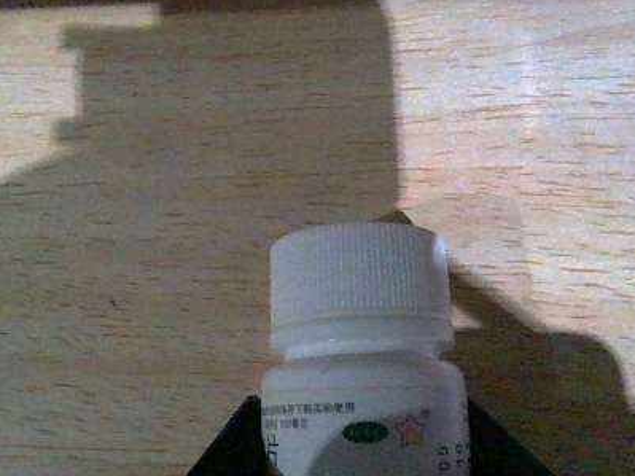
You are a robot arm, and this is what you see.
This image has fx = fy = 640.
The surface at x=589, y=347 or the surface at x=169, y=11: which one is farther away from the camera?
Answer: The surface at x=169, y=11
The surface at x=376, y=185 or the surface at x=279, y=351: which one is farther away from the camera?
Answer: The surface at x=376, y=185
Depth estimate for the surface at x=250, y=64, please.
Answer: 12.7 centimetres
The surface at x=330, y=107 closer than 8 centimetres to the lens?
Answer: Nope
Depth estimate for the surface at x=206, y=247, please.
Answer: 11.6 centimetres
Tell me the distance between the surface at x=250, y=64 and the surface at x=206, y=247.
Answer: 3.8 centimetres
